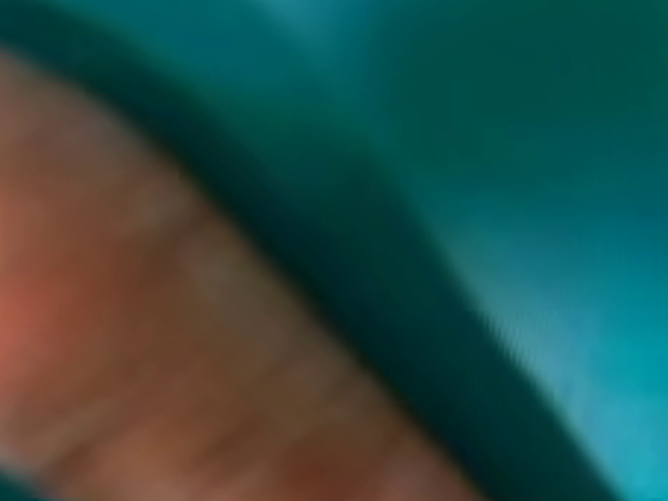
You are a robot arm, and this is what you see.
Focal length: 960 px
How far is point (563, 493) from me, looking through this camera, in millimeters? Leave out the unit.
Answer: 99
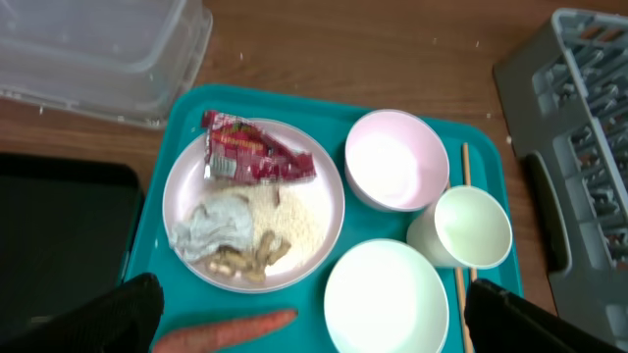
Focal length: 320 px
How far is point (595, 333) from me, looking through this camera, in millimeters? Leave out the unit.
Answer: 330
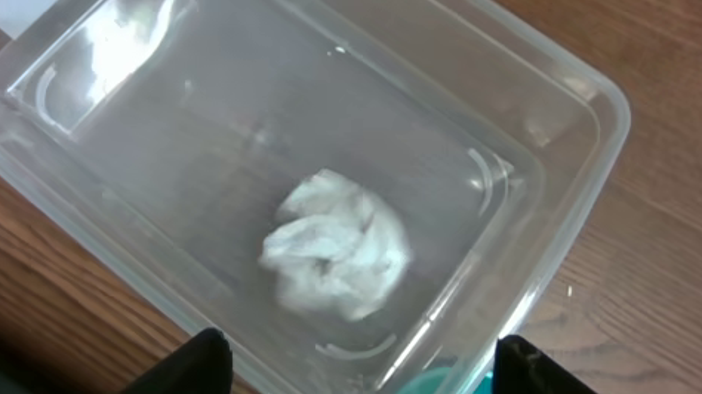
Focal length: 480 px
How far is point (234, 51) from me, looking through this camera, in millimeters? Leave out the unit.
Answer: 319
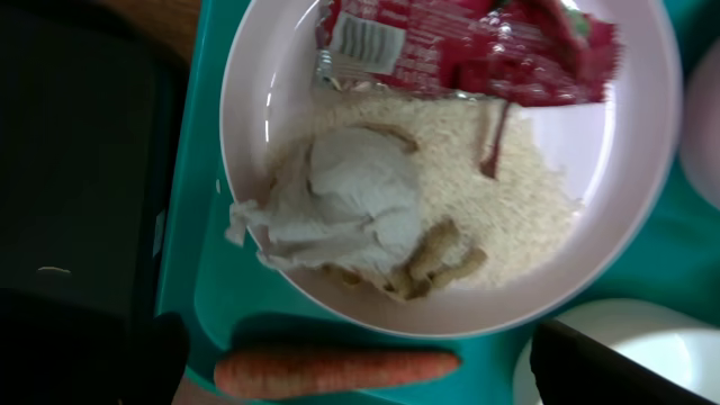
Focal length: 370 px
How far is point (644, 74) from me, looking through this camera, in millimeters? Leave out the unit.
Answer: 146
